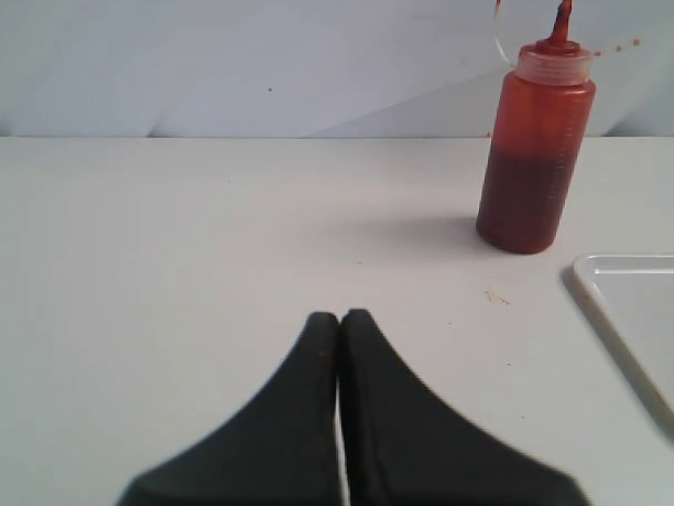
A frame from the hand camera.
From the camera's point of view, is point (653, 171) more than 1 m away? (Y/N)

N

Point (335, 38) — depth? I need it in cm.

Roughly 60.1 cm from the viewpoint.

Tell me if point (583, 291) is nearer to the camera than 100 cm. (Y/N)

Y

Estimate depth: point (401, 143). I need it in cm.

Approximately 67.8 cm.

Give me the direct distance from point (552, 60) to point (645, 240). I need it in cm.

My estimate is 21.2 cm.

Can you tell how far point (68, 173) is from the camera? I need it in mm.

Depth: 581 mm.

